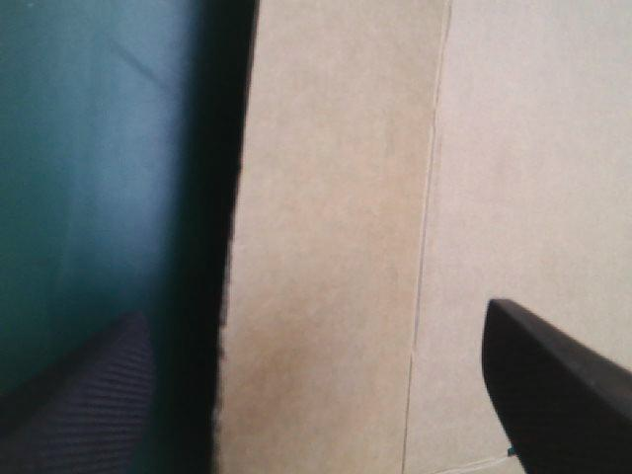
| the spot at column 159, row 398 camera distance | 15.1 cm. |
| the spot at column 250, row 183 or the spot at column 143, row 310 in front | The spot at column 250, row 183. |
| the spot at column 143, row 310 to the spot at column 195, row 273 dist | 1.8 cm. |
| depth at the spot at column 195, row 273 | 15.5 cm. |
